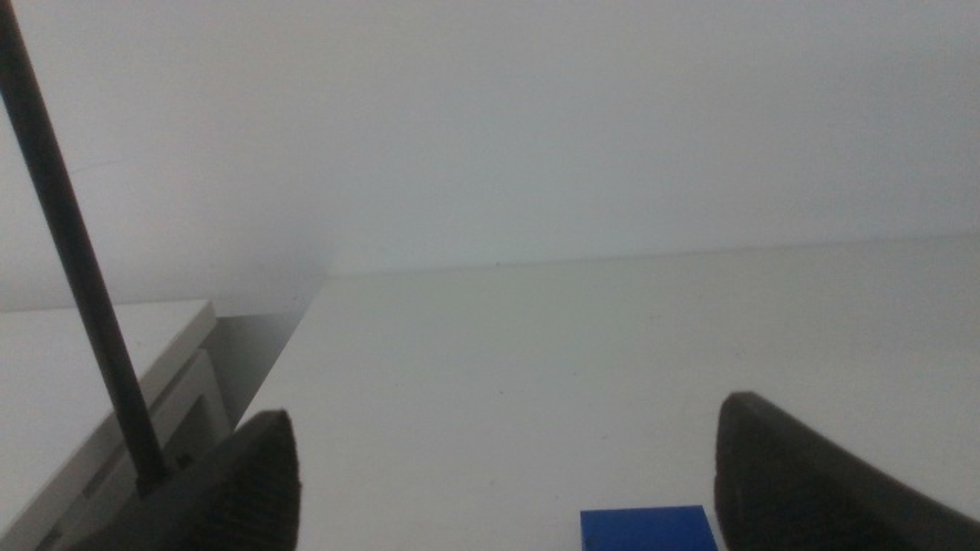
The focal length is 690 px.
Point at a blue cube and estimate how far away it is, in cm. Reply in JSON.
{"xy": [651, 527], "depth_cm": 27.3}
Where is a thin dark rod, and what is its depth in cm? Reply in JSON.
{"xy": [77, 262], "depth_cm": 39.6}
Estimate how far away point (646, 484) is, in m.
0.37
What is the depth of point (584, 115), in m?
0.58
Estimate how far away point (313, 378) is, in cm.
49.8
